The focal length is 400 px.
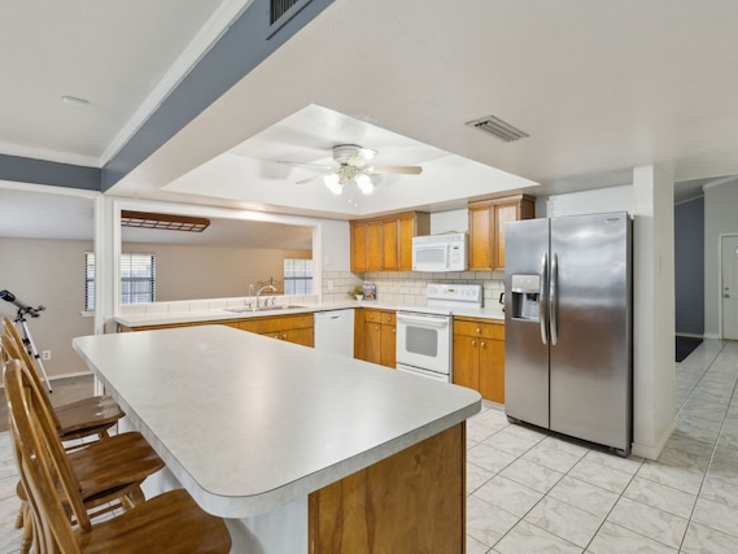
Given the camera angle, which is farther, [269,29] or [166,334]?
[166,334]

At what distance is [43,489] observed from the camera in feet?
2.50

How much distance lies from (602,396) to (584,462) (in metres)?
0.47

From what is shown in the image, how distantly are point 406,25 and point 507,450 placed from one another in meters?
2.75

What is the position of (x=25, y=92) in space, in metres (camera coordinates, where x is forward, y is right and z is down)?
(2.19, -1.85, -0.99)

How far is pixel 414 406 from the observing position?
3.89 feet

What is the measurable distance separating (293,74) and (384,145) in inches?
81.0

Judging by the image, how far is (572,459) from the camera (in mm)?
2703

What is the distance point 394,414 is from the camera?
3.69 ft

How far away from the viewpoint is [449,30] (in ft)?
3.86

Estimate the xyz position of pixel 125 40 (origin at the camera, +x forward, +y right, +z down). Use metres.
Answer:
(1.69, -1.02, -0.99)

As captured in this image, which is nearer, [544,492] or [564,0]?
[564,0]

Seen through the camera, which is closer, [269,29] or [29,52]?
[269,29]

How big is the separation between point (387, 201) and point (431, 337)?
1.67 meters

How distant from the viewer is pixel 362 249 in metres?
5.40

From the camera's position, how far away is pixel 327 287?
5368 millimetres

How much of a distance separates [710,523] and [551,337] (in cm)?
132

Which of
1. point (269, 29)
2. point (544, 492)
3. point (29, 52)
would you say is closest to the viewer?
point (269, 29)

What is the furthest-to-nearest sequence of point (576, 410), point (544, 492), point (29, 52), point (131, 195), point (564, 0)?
point (131, 195) > point (576, 410) > point (544, 492) > point (29, 52) > point (564, 0)

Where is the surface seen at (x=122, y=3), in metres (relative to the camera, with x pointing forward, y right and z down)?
(1.46, -0.89, -0.99)

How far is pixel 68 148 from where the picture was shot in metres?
3.20

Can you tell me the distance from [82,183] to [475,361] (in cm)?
385

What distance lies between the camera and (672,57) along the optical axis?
134 cm
